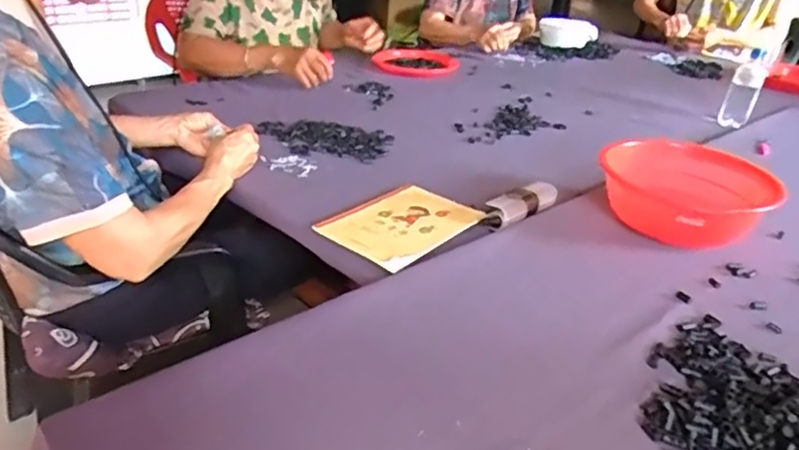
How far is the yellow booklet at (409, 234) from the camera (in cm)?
85.9
